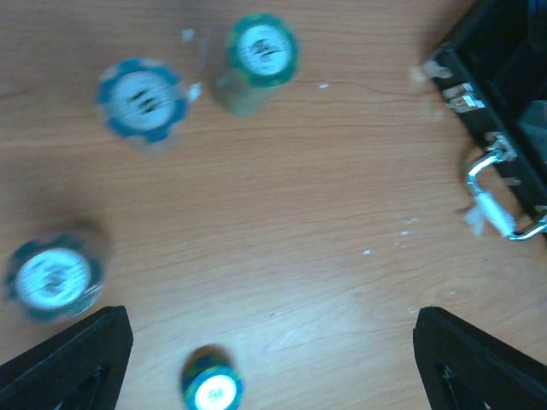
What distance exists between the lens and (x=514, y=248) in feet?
1.11

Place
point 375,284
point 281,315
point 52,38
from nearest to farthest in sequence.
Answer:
point 52,38 < point 281,315 < point 375,284

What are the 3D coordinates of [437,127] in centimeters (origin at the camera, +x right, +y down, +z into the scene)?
(15.0, -7.1, 29.9)

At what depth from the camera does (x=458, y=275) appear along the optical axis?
1.037 ft

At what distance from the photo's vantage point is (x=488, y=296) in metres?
0.33

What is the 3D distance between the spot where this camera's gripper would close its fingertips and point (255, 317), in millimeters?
164

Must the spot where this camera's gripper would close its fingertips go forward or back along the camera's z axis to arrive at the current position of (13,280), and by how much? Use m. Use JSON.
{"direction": "forward", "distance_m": 0.046}

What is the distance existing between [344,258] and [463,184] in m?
0.14

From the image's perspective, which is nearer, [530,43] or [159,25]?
[159,25]

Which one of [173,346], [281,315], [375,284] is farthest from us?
[375,284]

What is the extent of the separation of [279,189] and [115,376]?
0.597 ft

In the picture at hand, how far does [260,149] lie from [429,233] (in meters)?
0.17

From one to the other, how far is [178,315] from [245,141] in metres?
0.13

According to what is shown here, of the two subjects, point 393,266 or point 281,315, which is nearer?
point 281,315

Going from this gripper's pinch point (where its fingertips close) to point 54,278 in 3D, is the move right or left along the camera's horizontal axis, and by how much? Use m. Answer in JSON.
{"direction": "left", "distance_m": 0.097}

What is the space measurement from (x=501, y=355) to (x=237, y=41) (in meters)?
0.17

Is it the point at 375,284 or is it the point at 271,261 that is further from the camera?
the point at 375,284

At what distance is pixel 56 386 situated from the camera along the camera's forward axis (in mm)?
65

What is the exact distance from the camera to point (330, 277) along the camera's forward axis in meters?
0.27

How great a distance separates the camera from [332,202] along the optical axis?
0.880 feet

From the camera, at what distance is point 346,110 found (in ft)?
0.88

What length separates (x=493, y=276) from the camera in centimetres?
33.1

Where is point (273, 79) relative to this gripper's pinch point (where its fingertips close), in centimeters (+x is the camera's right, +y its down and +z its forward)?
(0.1, -10.2, 8.0)

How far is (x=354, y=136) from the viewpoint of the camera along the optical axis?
0.892 feet

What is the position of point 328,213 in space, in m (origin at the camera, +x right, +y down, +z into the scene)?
(0.047, 0.005, 0.267)

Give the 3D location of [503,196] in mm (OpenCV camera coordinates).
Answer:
(233, -11, 329)

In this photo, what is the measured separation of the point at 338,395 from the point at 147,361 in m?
0.16
